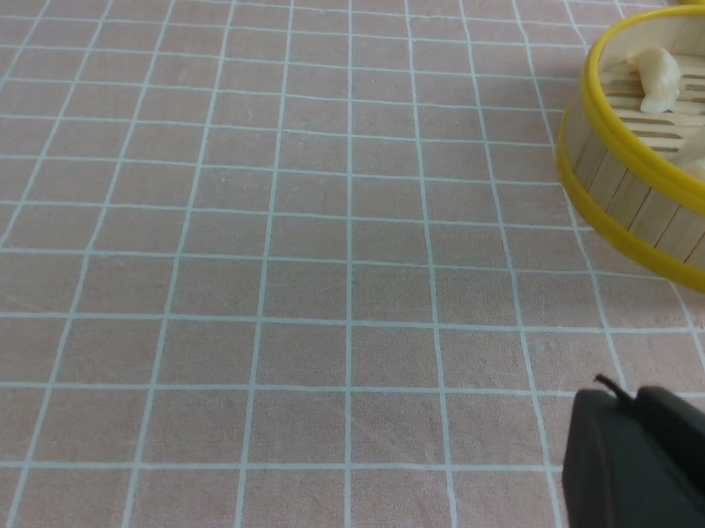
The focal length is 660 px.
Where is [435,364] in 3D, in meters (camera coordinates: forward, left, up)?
(0.344, -0.043, -0.053)

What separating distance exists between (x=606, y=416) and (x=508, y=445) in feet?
0.747

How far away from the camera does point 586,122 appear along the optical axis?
0.404m

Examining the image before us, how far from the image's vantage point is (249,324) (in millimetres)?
355

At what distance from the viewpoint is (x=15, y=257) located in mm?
375

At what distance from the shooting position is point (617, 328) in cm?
36.4

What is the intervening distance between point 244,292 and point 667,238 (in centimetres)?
24.0

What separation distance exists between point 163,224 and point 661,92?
0.334m

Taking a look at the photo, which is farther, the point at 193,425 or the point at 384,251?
the point at 384,251

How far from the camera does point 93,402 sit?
0.323 meters

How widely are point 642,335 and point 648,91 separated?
0.180 metres

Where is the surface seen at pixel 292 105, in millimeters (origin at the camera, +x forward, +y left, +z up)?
(473, 42, 112)

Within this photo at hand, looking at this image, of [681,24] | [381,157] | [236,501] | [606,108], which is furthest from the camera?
[681,24]

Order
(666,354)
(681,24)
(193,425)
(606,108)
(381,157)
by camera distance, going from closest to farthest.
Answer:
(193,425), (666,354), (606,108), (381,157), (681,24)

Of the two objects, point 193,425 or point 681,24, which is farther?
point 681,24

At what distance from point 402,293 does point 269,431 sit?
0.108 m

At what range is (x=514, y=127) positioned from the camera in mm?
472

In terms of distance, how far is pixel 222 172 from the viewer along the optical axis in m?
0.427

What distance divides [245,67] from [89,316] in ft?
0.768

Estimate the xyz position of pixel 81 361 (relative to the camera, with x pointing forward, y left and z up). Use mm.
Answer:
(336, 136, -49)

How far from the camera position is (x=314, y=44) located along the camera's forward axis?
20.54 inches

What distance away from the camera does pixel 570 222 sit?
416 millimetres
